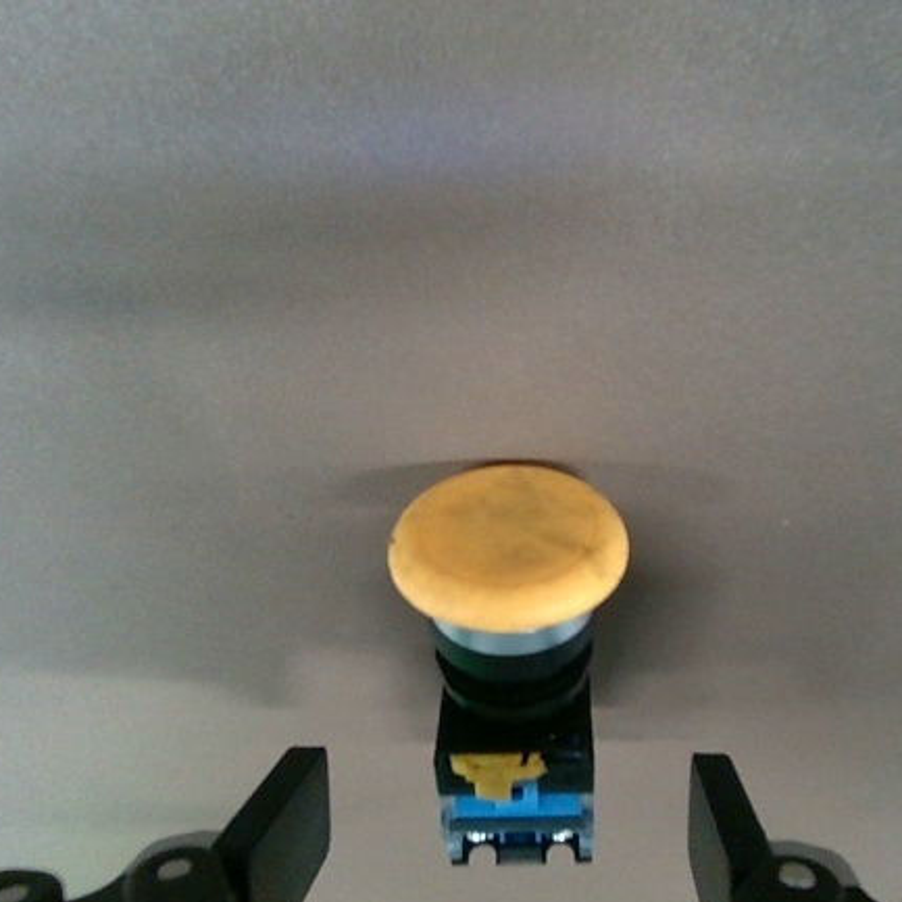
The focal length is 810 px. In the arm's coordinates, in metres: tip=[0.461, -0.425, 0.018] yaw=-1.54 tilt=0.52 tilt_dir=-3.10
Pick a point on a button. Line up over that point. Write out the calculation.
Button: pixel (509, 623)
Going straight down, the gripper lands at: (507, 814)
Gap right in the image ≈ 0.005 m
Gap up in the image ≈ 0.064 m
Image right, in the arm's axes = (cos(yaw), sin(yaw)) = (cos(-1.54), sin(-1.54)) = (0.031, -1.000)
Image up, in the arm's axes = (-sin(yaw), cos(yaw)) = (1.000, 0.031)
Move = gap right × image right + gap up × image up = 0.005 × (0.031, -1.000) + 0.064 × (1.000, 0.031) = (0.064, -0.003) m
New position = tip + move = (0.461, -0.425) + (0.064, -0.003) = (0.525, -0.428) m
Distance to move = √(0.064² + (-0.003)²) = 0.064 m
Lined up already (within 0.02 m)? 0.064 ≥ 0.02, so no
